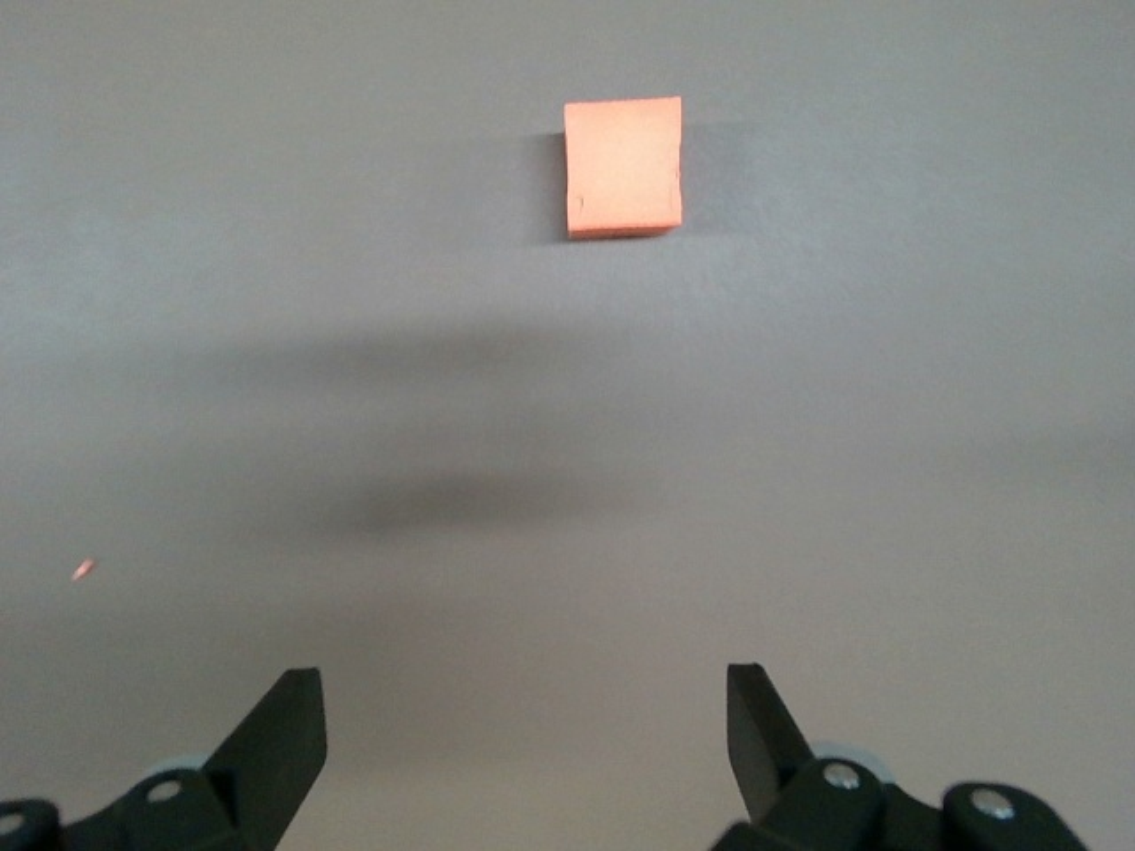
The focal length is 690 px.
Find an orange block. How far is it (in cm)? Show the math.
Location: (625, 142)
Edge pixels: (622, 101), (626, 234)
Apparent size = √((626 - 622)² + (234 - 101)²) = 133 px
True size ≈ 6.9 cm
Distance = focal length · true size / apparent size = 690 · 6.9 / 133 = 35.8 cm
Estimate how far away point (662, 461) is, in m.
0.440
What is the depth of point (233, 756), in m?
0.115
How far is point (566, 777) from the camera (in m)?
0.488
